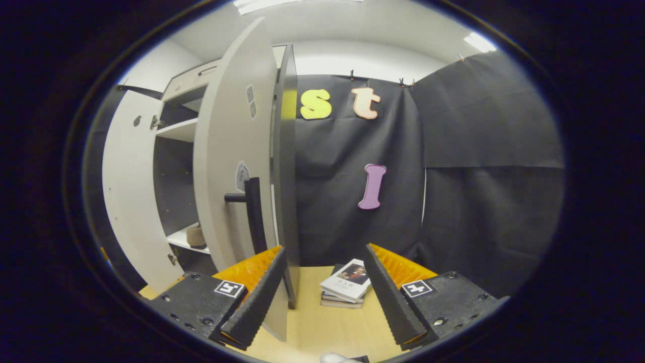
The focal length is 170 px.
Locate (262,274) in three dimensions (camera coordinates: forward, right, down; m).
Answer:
(0.092, -0.044, 0.072)

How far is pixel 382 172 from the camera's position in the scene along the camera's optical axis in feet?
2.897

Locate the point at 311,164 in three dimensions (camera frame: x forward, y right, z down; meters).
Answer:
(0.868, -0.066, -0.128)

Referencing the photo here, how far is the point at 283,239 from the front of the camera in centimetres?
37.2

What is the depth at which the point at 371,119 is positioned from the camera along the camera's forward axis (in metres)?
0.867

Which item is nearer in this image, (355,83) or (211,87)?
(211,87)

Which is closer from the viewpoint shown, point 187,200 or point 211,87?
point 211,87

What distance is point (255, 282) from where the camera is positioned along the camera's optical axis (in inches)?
3.21

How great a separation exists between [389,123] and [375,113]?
111 mm

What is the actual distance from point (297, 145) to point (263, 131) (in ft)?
1.920

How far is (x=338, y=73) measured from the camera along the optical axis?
0.832 m

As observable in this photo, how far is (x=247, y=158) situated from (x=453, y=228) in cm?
96.2

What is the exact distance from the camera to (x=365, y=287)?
0.499 m

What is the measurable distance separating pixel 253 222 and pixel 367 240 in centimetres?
92.1

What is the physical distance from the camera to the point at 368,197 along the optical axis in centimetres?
89.9

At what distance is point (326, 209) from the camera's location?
2.956ft

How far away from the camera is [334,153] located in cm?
87.6

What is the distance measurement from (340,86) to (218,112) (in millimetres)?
998

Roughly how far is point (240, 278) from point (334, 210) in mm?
836

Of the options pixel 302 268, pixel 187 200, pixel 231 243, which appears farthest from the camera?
pixel 302 268

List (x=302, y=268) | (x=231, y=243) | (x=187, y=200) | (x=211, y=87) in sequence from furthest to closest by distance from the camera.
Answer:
(x=302, y=268)
(x=187, y=200)
(x=231, y=243)
(x=211, y=87)

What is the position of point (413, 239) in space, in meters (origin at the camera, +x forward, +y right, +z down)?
(0.896, 0.607, 0.409)

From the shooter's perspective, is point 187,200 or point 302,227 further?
point 302,227
